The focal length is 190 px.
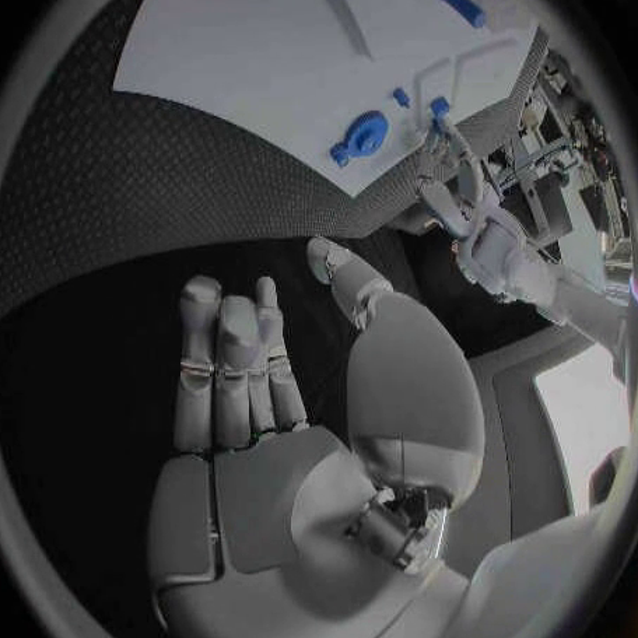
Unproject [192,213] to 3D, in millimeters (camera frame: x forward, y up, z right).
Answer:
(179, 102, -151)

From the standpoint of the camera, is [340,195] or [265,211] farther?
[340,195]

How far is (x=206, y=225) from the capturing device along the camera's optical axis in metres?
0.215

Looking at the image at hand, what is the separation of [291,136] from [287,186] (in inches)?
3.40

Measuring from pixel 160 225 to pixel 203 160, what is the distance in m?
0.086

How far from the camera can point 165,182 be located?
0.402 ft

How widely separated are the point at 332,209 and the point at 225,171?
267mm

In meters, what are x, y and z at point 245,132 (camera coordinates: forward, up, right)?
(0.132, 0.140, -0.067)

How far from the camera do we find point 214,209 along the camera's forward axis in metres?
0.199

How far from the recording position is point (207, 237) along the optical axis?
23.6 centimetres

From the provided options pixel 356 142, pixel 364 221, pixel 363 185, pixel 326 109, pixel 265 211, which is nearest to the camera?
pixel 326 109

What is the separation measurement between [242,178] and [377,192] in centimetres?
33.6

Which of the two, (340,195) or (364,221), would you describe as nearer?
(340,195)

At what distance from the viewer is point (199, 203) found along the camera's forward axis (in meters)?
0.175

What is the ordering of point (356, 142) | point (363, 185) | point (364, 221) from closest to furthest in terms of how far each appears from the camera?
1. point (356, 142)
2. point (363, 185)
3. point (364, 221)

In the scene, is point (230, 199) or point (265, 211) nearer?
point (230, 199)

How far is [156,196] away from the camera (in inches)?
4.94

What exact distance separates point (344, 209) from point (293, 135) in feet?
0.908

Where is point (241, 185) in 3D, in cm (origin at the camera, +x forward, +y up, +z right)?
(19.2, 13.0, -9.3)

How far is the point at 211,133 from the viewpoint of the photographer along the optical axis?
0.114m

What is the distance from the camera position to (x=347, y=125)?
174 millimetres

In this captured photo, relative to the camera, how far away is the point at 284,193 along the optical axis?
0.836ft

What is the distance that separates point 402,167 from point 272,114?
0.321 meters
